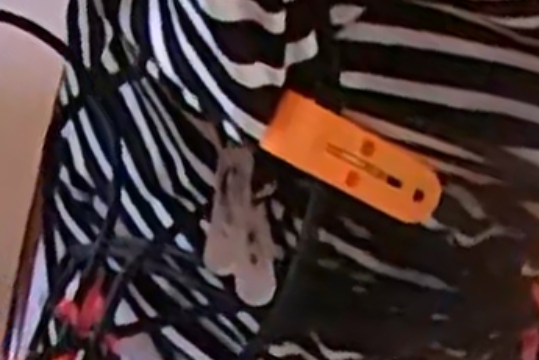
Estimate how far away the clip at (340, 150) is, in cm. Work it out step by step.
Opposite edges: (271, 117), (438, 205)
Physical size ≈ 5.5 cm
Apparent size = √((438 − 271)² + (205 − 117)²) = 189 px
Focal length ≈ 1100 px
Distance = focal length × physical size / apparent size = 1100 × 5.5 / 189 = 32.0 cm
